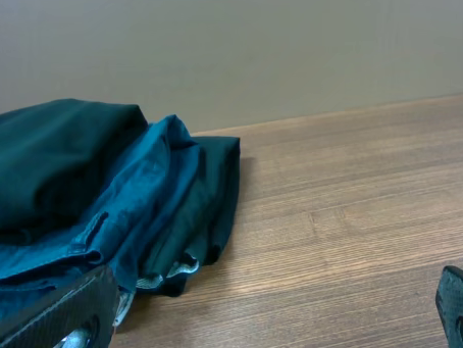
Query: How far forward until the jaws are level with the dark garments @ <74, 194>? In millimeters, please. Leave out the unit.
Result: 161
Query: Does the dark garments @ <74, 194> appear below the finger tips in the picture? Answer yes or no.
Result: No.
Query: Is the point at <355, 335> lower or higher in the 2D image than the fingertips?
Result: Lower.
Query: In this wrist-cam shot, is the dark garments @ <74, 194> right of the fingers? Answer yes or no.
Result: No.
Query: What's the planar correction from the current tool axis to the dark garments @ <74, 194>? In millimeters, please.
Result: left 169, then down 69
